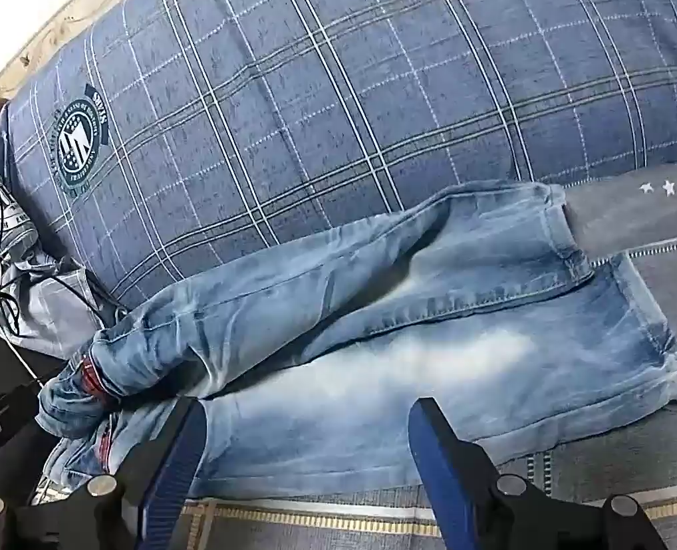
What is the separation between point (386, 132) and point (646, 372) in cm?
34.4

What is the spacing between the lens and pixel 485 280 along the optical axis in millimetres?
310

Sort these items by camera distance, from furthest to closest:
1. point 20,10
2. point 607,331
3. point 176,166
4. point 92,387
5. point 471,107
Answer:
point 20,10, point 176,166, point 471,107, point 92,387, point 607,331

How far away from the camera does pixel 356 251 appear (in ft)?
1.157

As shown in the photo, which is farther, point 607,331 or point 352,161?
point 352,161

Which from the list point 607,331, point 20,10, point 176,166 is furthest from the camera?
point 20,10

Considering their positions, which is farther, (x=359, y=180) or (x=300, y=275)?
(x=359, y=180)

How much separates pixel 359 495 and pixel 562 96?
424 mm

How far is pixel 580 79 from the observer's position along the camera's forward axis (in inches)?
13.87

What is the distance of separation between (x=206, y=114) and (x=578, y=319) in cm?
44.8

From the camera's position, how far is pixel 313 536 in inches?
8.62

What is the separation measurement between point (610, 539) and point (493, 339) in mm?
228

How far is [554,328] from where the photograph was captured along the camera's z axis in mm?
261

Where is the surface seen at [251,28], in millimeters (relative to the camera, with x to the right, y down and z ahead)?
(-97, -292, 413)

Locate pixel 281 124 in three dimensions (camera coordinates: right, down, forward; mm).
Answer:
(-63, -173, 442)

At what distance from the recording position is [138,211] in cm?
51.3

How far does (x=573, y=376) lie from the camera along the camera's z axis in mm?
209

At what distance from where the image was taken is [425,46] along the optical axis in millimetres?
385

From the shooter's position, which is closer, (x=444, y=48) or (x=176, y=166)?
(x=444, y=48)

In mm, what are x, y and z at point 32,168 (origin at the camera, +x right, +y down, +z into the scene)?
(-511, -190, 533)

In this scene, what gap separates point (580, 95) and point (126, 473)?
19.12 inches

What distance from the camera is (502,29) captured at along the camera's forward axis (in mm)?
358

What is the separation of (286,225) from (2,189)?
0.476 metres
